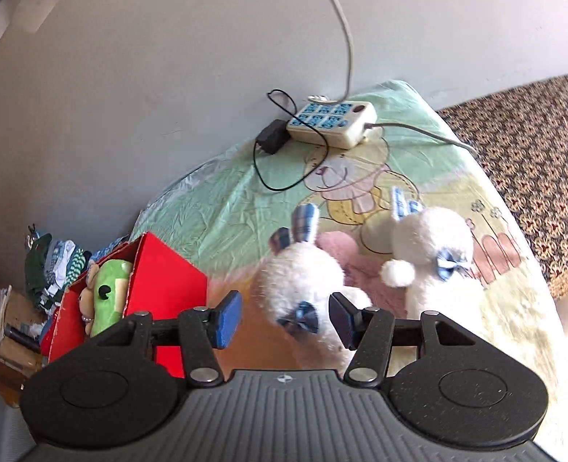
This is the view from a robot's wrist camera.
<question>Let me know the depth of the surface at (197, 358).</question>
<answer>Roughly 64 millimeters.</answer>
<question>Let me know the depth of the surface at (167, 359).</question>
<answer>Roughly 249 millimeters.</answer>
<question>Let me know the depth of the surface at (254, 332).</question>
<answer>Roughly 308 millimeters.</answer>
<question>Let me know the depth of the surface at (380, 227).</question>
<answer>Roughly 305 millimeters.</answer>
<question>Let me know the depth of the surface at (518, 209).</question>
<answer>Roughly 322 millimeters.</answer>
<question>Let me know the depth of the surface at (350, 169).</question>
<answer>Roughly 387 millimeters.</answer>
